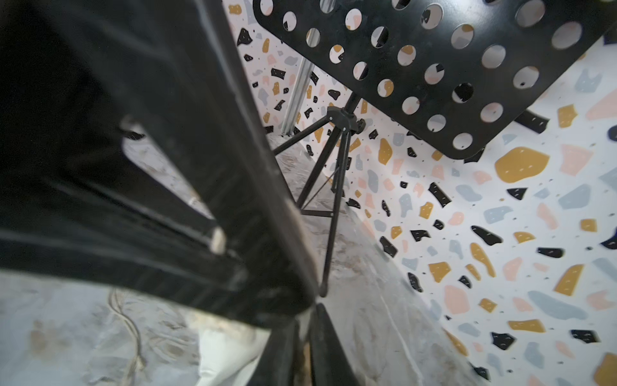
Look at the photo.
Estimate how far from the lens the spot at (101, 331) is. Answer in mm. It's about 296 millimetres away.
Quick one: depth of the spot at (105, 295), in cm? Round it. I'd estimate 32 centimetres.
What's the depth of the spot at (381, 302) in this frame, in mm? The spot at (381, 302) sits about 475 millimetres away.
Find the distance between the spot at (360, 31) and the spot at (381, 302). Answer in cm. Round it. They're about 48 centimetres apart.
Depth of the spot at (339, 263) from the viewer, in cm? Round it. I'd estimate 50 centimetres.
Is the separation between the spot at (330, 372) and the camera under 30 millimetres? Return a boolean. False
